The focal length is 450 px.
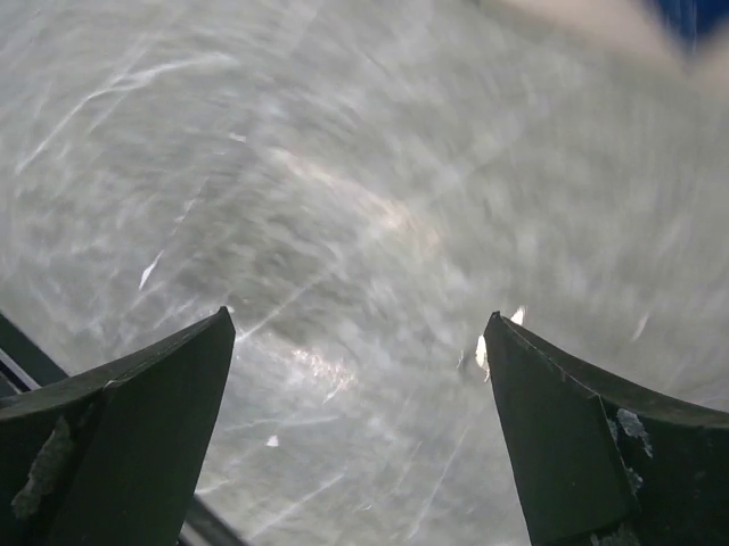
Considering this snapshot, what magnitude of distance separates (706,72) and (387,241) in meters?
0.220

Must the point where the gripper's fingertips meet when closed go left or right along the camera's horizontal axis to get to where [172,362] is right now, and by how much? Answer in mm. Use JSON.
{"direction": "left", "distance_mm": 42}

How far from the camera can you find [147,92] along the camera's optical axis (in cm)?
40.2

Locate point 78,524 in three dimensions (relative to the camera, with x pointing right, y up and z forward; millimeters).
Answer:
(-51, -44, 76)

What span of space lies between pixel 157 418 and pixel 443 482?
244mm

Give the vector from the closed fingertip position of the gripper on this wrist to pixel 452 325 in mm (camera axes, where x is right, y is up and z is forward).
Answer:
(60, -19, 157)

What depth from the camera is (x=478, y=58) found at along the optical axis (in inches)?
12.73

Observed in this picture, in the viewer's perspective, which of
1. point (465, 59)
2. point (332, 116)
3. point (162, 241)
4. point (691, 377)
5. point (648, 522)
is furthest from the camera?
point (162, 241)

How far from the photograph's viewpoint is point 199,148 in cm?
37.9

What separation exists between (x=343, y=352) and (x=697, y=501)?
278mm

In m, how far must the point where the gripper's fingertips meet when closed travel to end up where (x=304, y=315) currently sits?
0.193

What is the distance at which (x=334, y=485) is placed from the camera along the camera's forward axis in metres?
0.315

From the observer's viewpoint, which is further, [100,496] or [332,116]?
[332,116]

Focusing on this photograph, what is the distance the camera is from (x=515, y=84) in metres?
0.314

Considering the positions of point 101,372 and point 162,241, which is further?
point 162,241

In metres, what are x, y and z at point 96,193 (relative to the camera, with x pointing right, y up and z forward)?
(-0.252, 0.070, 0.404)

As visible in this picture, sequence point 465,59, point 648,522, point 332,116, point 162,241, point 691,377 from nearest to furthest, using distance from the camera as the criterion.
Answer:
point 648,522
point 691,377
point 465,59
point 332,116
point 162,241

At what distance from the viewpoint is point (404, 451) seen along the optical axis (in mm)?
305

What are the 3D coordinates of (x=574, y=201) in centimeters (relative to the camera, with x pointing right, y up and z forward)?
(13.4, 4.5, 29.5)

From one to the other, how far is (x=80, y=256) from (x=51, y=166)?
0.099m

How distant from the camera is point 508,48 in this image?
1.045 feet

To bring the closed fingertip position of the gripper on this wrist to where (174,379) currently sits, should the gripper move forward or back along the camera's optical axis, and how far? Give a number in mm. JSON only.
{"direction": "back", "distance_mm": 41}

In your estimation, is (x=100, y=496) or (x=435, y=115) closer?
(x=100, y=496)

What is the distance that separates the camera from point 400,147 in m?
0.332

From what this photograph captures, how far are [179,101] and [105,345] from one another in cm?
22.2

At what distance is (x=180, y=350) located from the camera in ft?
0.366

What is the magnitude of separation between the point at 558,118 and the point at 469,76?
0.070m
